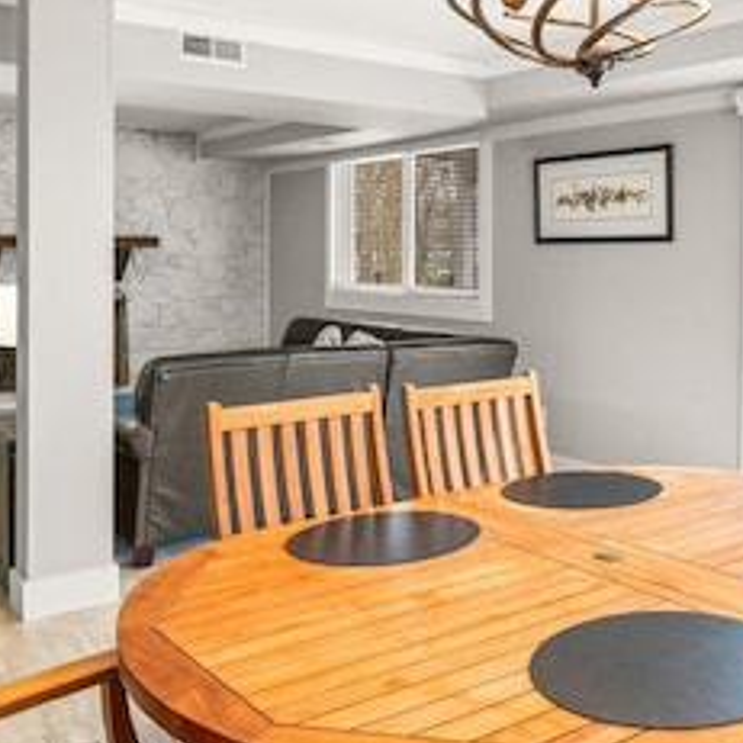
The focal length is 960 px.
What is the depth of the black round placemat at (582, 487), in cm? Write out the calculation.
Edge pixels: (501, 490), (662, 490)
Real size ≈ 38.9 cm
Apparent size = 662 − 501 = 161 px
Depth = focal length × real size / apparent size = 960 × 38.9 / 161 = 232.0 cm
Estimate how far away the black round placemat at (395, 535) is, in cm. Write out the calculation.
Edge pixels: (285, 546), (480, 531)
Real size ≈ 39.7 cm
Apparent size = √((480 − 285)² + (546 − 531)²) = 196 px
Depth = focal length × real size / apparent size = 960 × 39.7 / 196 = 194.4 cm
